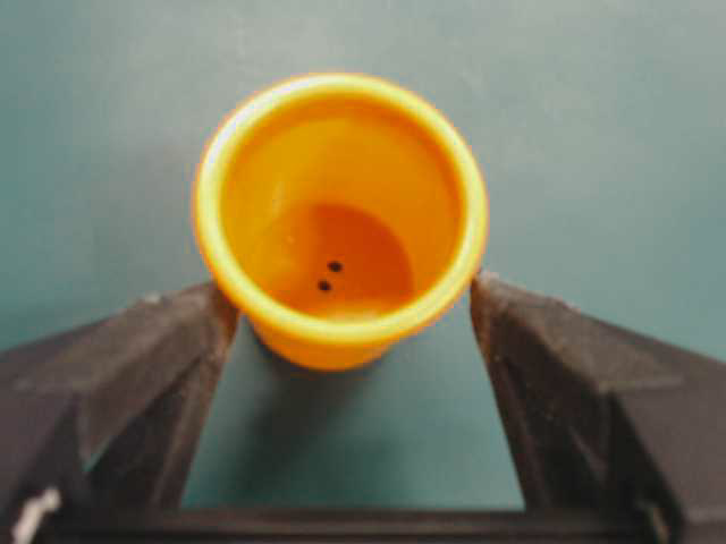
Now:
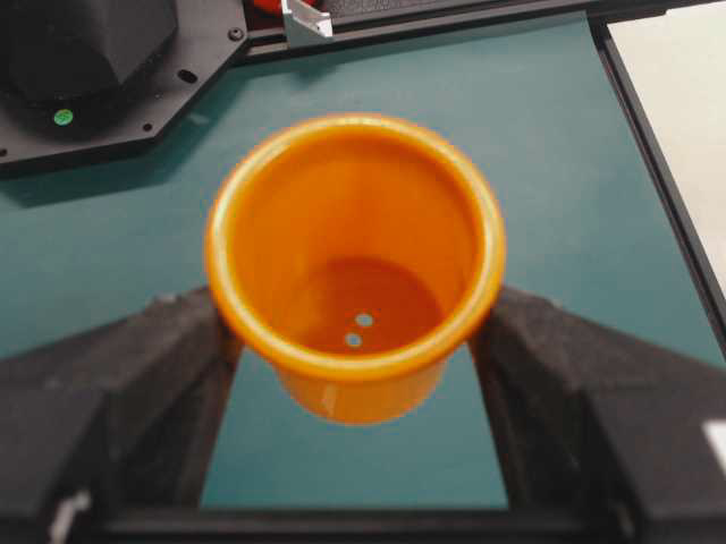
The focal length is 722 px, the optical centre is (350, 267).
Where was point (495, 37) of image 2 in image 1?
out of view
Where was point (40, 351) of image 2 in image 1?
on the gripper
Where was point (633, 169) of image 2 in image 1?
out of view
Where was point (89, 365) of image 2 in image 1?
on the gripper
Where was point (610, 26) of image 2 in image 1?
out of view
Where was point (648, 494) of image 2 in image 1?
on the gripper
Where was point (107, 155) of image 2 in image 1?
out of view
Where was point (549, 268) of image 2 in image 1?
[569, 35]
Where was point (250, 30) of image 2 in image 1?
out of view
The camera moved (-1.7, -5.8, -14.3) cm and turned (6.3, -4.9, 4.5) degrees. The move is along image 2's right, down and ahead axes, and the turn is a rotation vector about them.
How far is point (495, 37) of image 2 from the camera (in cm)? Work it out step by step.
In image 1: out of view, so can't triangulate
Depth ~ 44.7 cm
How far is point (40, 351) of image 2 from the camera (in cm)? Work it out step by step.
In image 1: it moves with the camera, so can't triangulate
Depth ~ 10.7 cm
